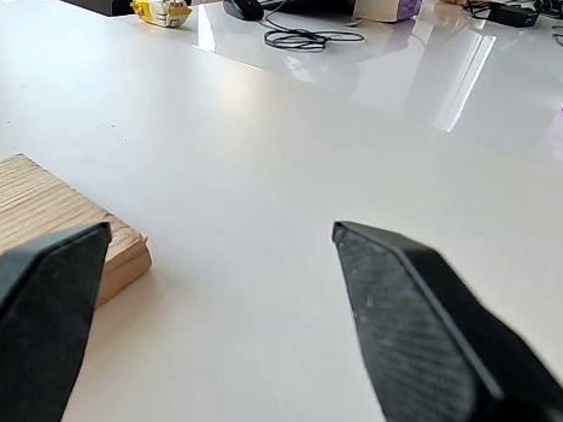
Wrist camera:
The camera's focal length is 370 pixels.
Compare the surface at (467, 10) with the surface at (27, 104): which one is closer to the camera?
the surface at (27, 104)

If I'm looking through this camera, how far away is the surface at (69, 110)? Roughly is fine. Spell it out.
fourteen inches

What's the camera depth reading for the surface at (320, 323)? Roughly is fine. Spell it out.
eight inches

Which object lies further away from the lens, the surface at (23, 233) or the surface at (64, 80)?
the surface at (64, 80)

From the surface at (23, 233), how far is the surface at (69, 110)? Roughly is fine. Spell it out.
nine inches

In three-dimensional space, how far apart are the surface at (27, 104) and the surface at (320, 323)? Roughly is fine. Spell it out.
fourteen inches

